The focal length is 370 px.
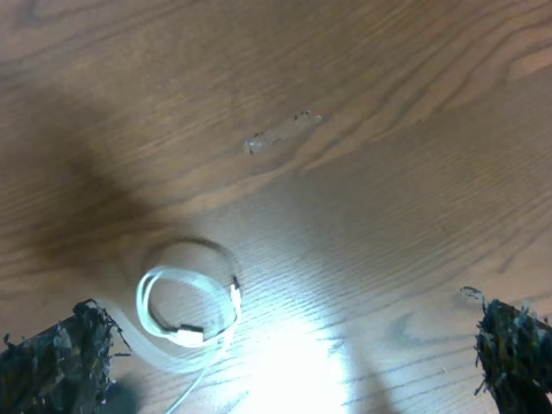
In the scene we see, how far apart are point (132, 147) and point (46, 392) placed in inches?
12.90

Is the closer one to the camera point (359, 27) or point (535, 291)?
point (359, 27)

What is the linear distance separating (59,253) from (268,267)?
218mm

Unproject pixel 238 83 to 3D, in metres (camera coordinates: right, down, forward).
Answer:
(-0.036, -0.121, 0.366)

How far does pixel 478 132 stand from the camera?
365mm

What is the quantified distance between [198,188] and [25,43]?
0.716ft

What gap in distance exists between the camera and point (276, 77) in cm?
36.4

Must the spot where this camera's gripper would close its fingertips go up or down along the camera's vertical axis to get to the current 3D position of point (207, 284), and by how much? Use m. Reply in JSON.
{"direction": "down", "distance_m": 0.046}

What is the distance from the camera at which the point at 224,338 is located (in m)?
0.398

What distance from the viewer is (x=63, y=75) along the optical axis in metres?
0.369

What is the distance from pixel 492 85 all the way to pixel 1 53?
483 mm

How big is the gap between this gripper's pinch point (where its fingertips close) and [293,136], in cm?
29.5

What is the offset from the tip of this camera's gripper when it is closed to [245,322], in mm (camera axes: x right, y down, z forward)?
(-34, 87, 300)

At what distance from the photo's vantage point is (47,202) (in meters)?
0.385

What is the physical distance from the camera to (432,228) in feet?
1.239

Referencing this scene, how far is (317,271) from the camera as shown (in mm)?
386

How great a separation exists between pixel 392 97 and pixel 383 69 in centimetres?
2.8

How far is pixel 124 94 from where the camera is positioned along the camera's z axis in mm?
370

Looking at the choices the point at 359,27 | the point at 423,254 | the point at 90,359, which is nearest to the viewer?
the point at 90,359

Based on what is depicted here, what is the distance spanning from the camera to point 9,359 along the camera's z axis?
0.068 m

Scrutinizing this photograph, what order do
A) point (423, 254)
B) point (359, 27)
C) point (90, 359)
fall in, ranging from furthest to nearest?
1. point (423, 254)
2. point (359, 27)
3. point (90, 359)

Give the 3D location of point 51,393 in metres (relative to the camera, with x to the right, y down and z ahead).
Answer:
(-0.049, 0.041, 0.082)

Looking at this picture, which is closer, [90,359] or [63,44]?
[90,359]

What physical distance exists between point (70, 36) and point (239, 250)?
267 mm

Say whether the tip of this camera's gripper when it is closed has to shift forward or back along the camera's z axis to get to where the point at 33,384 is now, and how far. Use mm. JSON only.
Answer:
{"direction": "back", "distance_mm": 24}

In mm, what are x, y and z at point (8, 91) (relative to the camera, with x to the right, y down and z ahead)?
(-265, -115, 372)

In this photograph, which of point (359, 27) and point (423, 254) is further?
point (423, 254)
